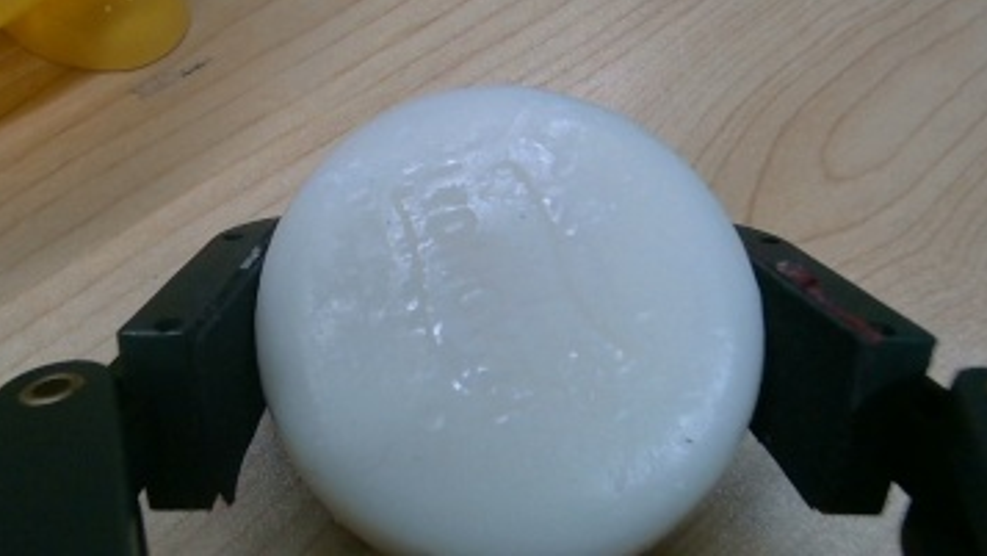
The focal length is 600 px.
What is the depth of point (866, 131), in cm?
12.0
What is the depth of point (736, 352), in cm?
6.5
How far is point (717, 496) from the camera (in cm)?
9.4
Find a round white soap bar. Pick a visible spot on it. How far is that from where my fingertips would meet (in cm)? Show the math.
Where the fingertips would meet: at (485, 264), depth ≈ 11.4 cm
Round white soap bar: at (510, 322), depth ≈ 6.4 cm
Ahead = object depth − fingertip depth = 6.4 − 11.4 = -5.0 cm
Right of the fingertips ≈ -0.1 cm
Down from the fingertips ≈ 0.3 cm
Total distance = √(ahead² + right² + down²) = √((-5.0)² + (-0.1)² + 0.3²) = 5.0 cm
